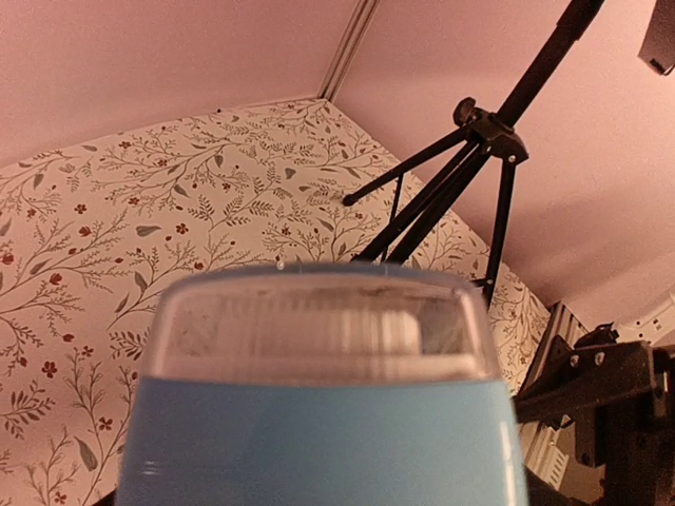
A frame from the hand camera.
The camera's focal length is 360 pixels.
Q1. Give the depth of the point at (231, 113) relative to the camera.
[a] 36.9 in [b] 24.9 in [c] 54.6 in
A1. [b]

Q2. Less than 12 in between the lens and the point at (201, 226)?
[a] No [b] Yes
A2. [a]

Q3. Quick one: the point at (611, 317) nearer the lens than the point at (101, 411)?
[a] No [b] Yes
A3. [a]

